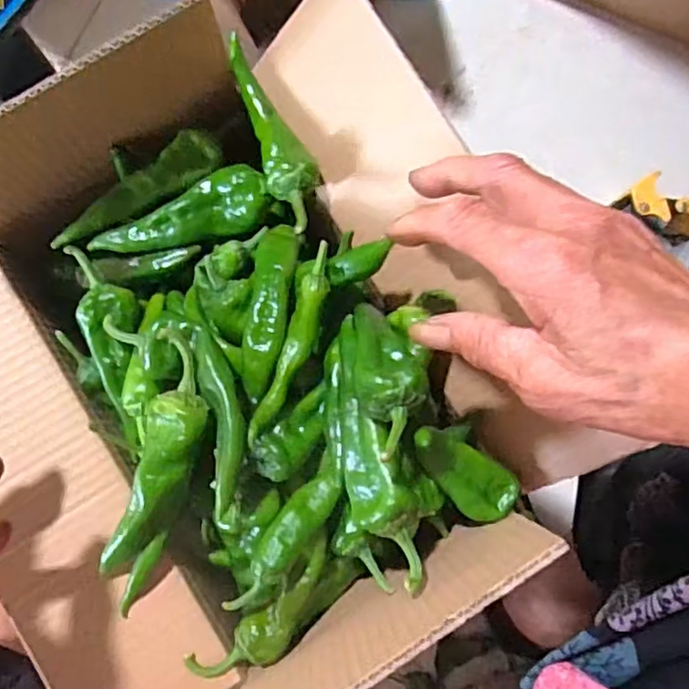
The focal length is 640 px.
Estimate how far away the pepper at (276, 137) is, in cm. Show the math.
Endpoints: (232, 32), (303, 232)
Physical size ≈ 11.8 cm
Apparent size = √((303 − 232)² + (232 − 32)²) = 212 px
Depth = focal length × physical size ÷ apparent size = 640 × 11.8 ÷ 212 = 35.6 cm
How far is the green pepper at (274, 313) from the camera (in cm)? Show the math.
Endpoints: (280, 225), (252, 402)
Physical size ≈ 9.6 cm
Apparent size = √((280 − 252)² + (402 − 225)²) = 179 px
Depth = focal length × physical size ÷ apparent size = 640 × 9.6 ÷ 179 = 34.3 cm
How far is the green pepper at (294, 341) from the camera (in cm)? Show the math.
Endpoints: (322, 242), (261, 433)
Physical size ≈ 10.3 cm
Apparent size = √((322 − 261)² + (433 − 242)²) = 201 px
Depth = focal length × physical size ÷ apparent size = 640 × 10.3 ÷ 201 = 32.8 cm
